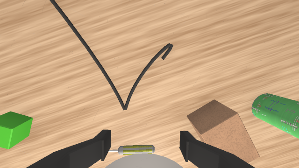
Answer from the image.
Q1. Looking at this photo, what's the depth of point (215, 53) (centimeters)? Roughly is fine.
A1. 23

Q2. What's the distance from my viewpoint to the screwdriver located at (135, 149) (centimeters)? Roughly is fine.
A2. 24

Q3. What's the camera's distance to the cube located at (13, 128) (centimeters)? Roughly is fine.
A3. 20

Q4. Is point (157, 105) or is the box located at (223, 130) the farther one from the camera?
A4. point (157, 105)

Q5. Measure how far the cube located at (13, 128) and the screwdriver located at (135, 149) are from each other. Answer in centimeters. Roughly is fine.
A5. 20

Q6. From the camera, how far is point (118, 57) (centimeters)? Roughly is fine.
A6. 22

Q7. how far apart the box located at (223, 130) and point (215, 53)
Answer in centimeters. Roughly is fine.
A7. 13

